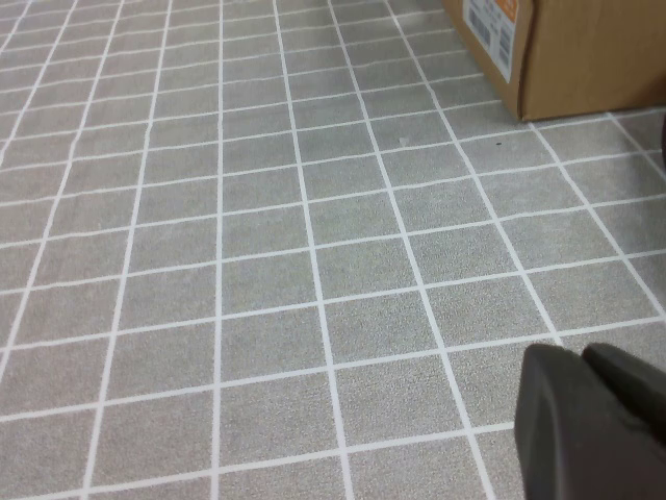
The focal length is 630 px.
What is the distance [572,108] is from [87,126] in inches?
12.51

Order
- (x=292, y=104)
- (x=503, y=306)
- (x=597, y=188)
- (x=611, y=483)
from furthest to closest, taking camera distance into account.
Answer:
(x=292, y=104) → (x=597, y=188) → (x=503, y=306) → (x=611, y=483)

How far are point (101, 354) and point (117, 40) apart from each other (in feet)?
1.17

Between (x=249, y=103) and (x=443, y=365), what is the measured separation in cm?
25.8

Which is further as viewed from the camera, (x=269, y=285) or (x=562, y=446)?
(x=269, y=285)

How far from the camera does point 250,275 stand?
1.032 ft

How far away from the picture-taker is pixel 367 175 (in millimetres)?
368

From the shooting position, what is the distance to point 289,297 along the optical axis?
0.986 feet

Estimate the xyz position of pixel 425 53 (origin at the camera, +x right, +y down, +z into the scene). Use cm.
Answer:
(7.2, -15.8, 47.5)

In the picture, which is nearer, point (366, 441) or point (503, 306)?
point (366, 441)

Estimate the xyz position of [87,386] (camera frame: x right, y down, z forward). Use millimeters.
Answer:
(-104, 53, 273)

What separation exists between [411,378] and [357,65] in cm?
28.7

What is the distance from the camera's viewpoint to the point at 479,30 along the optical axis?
17.19 inches

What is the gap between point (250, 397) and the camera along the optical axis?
261 millimetres

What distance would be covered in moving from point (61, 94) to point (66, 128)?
5.5cm

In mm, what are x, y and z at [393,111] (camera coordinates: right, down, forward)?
(42, -100, 417)

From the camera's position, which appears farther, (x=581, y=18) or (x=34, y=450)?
(x=581, y=18)

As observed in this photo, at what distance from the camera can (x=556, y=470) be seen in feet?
0.23

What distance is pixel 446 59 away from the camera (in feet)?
1.52

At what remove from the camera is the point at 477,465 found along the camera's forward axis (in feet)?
0.76

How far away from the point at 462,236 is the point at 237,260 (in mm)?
115

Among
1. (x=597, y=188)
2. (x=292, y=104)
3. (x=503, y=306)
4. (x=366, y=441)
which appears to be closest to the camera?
(x=366, y=441)

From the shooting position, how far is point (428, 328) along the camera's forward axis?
0.915 feet
